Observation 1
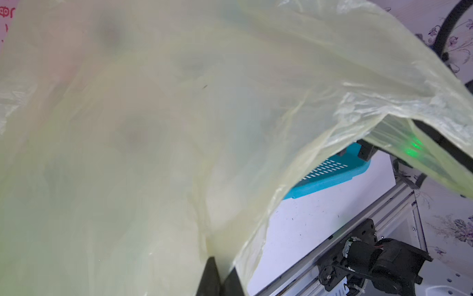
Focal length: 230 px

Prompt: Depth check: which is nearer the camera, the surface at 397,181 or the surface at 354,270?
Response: The surface at 354,270

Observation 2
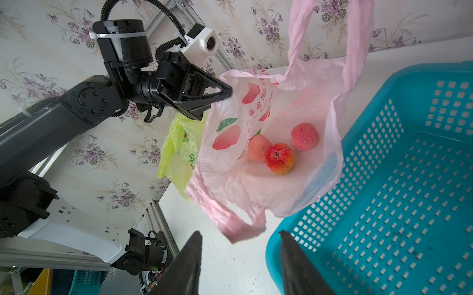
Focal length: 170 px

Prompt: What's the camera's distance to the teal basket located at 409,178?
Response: ~26.5 cm

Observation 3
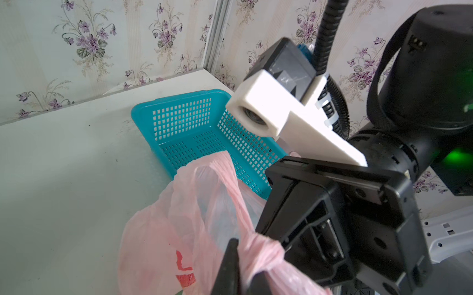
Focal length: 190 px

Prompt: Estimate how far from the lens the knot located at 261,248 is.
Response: ~7.9 cm

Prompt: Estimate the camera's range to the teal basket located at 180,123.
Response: ~48.9 cm

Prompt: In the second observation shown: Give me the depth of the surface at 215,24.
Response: ~69.1 cm

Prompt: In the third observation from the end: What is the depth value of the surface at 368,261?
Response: ~51.8 cm

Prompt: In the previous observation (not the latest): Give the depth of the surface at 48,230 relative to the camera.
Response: ~32.7 cm

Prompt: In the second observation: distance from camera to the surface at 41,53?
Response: ~50.2 cm

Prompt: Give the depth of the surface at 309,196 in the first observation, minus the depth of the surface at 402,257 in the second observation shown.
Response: 29.1 cm

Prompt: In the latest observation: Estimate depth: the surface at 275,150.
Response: ~46.4 cm

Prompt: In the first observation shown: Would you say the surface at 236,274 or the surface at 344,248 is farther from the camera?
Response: The surface at 344,248

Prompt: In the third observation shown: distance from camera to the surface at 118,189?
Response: ~37.8 cm

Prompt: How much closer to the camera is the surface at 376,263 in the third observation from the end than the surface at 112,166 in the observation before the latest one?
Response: 18.1 cm

